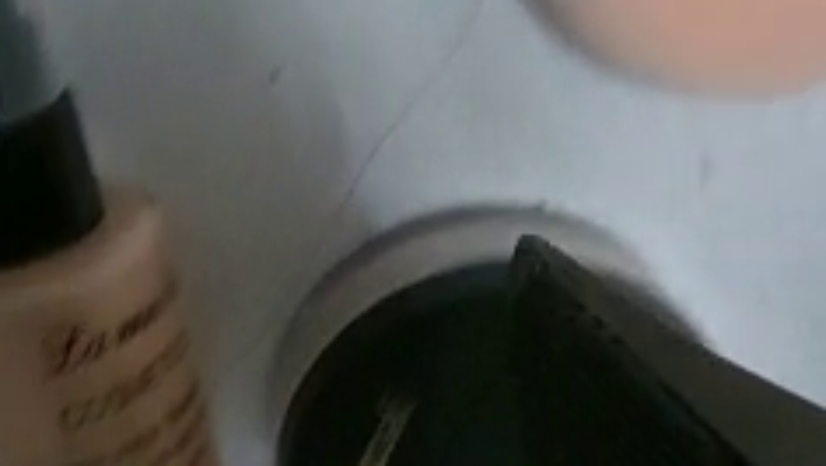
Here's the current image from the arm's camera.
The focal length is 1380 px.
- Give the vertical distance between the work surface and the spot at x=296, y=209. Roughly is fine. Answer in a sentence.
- Its height is 0 mm.
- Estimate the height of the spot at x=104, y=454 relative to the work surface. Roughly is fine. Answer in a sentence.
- It's 33 mm up.
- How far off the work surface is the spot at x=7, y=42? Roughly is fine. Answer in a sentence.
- It's 22 mm up.
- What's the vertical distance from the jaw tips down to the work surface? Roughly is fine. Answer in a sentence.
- The tips are 38 mm up.
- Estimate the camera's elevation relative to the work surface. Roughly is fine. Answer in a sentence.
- The camera is at 175 mm.
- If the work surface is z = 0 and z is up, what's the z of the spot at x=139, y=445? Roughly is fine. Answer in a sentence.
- Its height is 31 mm.
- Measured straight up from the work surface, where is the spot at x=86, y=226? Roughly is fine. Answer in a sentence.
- It's 22 mm up.
